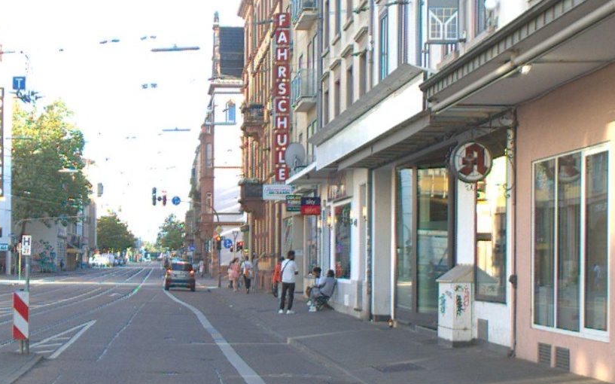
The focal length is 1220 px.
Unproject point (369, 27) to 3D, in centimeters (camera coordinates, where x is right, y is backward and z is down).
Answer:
(154, -3150, -397)

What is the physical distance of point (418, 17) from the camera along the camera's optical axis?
25.7 metres

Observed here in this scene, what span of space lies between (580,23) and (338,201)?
25507 mm

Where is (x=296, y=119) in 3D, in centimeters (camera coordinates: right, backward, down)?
(-46, -4900, -276)

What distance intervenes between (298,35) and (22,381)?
1356 inches

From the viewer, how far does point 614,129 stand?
1446cm

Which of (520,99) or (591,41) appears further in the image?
(520,99)

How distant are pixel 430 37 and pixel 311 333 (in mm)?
7638

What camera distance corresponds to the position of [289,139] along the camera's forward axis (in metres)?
49.1

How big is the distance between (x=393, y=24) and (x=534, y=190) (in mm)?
11598

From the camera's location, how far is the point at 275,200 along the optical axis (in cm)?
5281

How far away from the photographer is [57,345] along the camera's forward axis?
22366 mm

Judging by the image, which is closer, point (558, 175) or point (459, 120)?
point (558, 175)

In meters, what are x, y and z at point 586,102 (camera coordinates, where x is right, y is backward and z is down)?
(3.42, -15.49, -1.04)

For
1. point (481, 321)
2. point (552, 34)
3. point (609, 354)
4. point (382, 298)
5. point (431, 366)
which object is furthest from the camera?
point (382, 298)

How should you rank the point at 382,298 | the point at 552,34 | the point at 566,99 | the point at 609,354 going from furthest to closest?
the point at 382,298 > the point at 566,99 > the point at 609,354 > the point at 552,34

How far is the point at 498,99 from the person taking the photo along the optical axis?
18.1 m

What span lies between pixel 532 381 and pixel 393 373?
2512mm

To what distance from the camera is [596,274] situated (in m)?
15.4

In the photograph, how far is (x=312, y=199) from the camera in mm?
40658

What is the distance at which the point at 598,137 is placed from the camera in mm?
15034

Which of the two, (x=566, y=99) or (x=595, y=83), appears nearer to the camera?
(x=595, y=83)

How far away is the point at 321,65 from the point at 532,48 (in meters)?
28.3
